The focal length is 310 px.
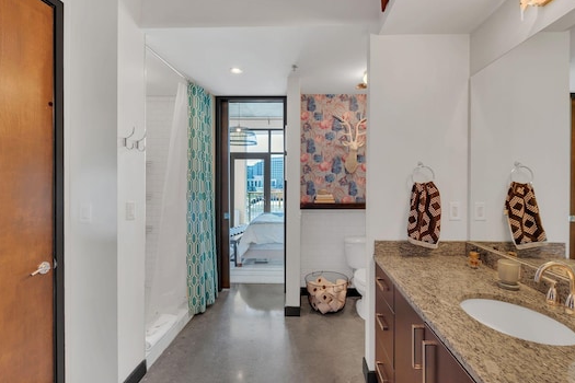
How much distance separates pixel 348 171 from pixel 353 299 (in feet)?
4.75

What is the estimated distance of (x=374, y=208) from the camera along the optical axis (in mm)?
2022

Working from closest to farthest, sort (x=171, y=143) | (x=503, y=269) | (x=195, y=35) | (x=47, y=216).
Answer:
(x=503, y=269) < (x=47, y=216) < (x=195, y=35) < (x=171, y=143)

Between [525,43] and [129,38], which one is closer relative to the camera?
[525,43]

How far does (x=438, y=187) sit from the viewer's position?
200cm

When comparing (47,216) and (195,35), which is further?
(195,35)

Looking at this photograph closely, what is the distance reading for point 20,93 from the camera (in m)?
1.55

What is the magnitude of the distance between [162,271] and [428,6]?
280 cm

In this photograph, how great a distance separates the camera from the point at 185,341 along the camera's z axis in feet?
8.46

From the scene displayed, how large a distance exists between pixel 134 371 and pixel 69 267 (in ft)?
2.58

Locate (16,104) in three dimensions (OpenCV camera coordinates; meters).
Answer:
(-1.32, -0.43, 1.53)

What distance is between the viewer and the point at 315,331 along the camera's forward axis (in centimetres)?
277

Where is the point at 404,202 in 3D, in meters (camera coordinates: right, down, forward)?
(0.76, 0.07, 2.01)

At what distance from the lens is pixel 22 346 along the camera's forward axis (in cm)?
157

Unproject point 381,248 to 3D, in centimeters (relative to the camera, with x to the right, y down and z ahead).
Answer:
(61, 37, 202)

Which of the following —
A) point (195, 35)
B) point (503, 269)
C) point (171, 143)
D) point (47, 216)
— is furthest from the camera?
point (171, 143)

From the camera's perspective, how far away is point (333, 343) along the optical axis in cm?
257

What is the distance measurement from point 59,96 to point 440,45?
231 centimetres

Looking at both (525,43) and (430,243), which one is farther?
(430,243)

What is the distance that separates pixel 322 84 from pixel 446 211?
6.18ft

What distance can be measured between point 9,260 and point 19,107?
74cm

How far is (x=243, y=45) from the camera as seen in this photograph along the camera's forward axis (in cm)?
226

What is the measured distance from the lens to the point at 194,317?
9.86 feet
